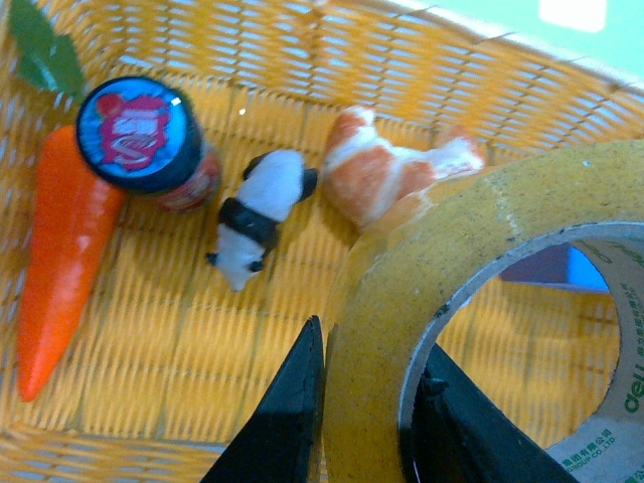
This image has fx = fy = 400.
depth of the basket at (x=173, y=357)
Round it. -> approximately 23 cm
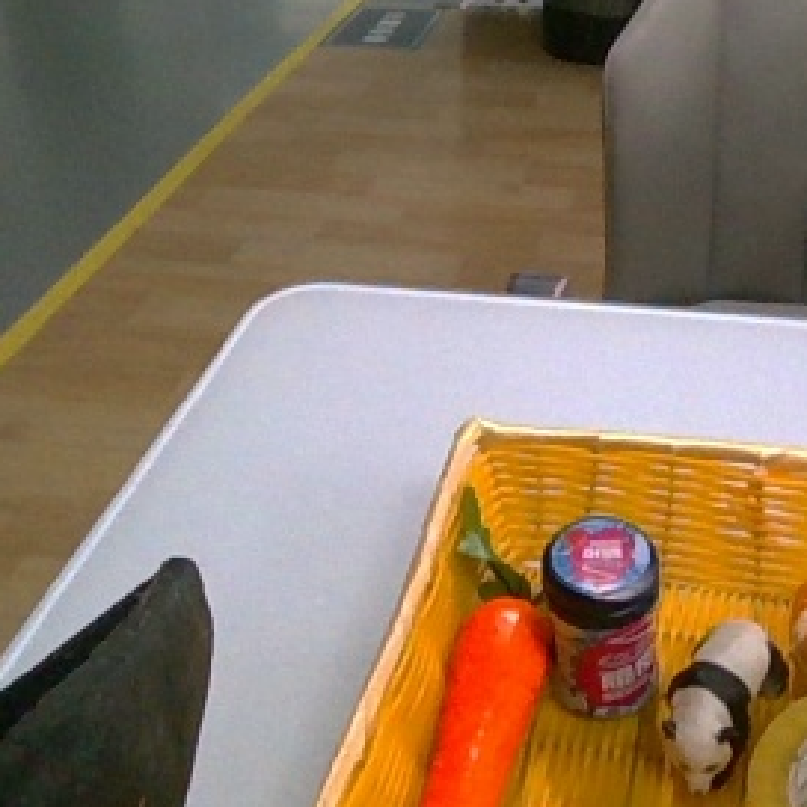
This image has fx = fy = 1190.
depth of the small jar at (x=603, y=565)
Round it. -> approximately 47 cm
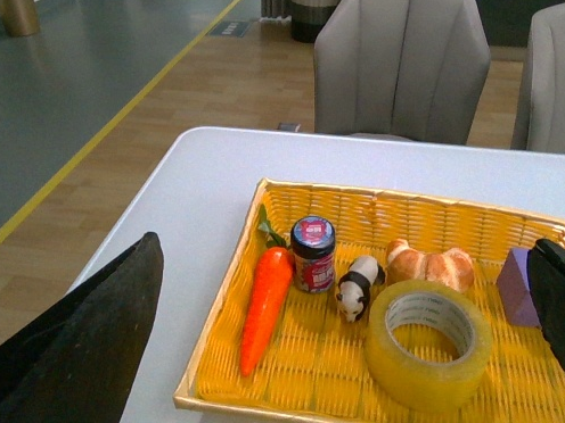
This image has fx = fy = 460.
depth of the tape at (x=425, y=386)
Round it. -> approximately 38 cm
